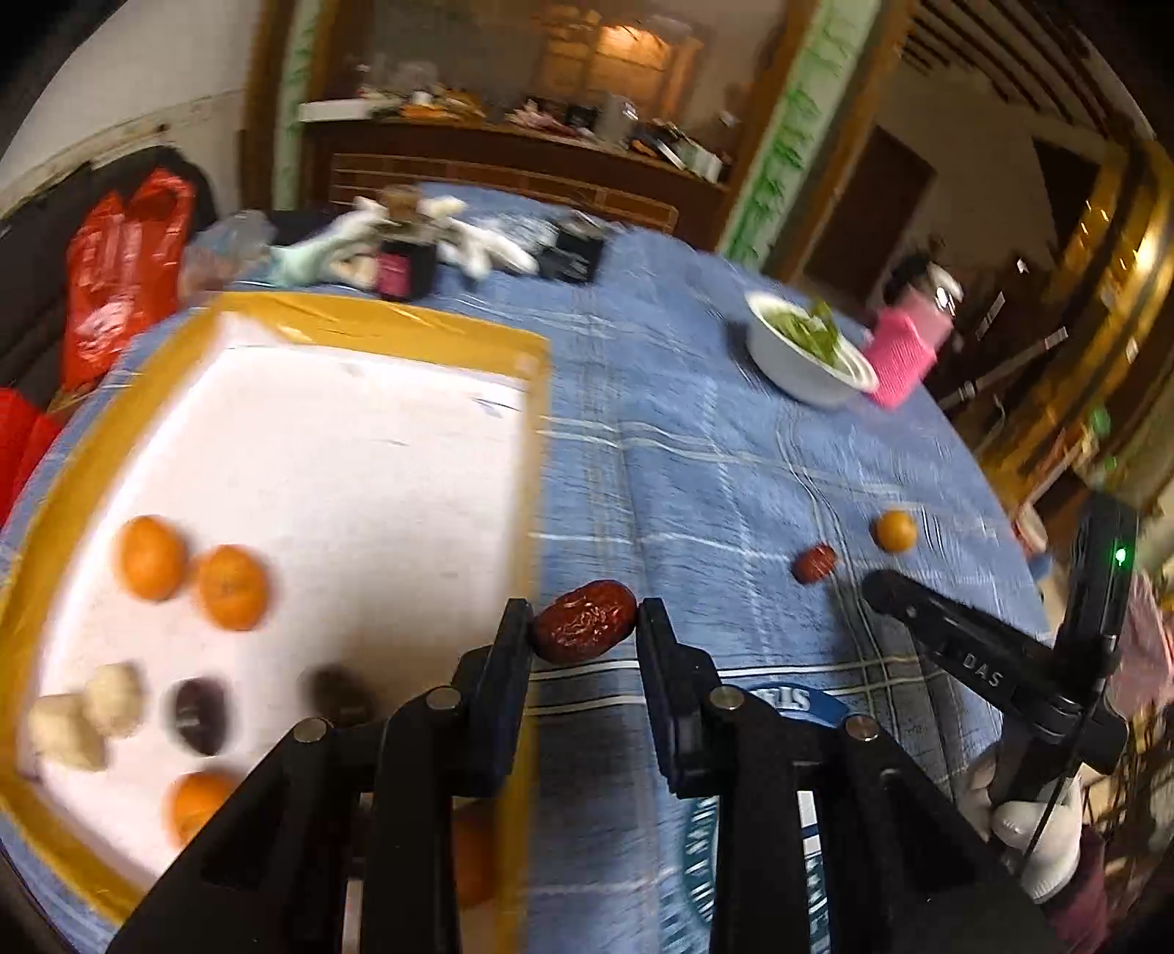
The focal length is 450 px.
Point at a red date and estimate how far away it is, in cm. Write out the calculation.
Location: (585, 621)
Endpoints: (569, 591), (600, 656)
Size in pixels = sqrt((600 - 569)**2 + (656 - 591)**2) = 72 px
True size ~ 2.0 cm
Distance = focal length * true size / size in pixels = 450 * 2.0 / 72 = 12.5 cm
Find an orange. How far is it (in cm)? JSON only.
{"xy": [896, 530], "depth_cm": 26.8}
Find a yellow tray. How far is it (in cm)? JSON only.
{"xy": [389, 327], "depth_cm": 23.9}
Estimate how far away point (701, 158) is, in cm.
87.7
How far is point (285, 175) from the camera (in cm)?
95.6
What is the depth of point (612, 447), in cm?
26.1
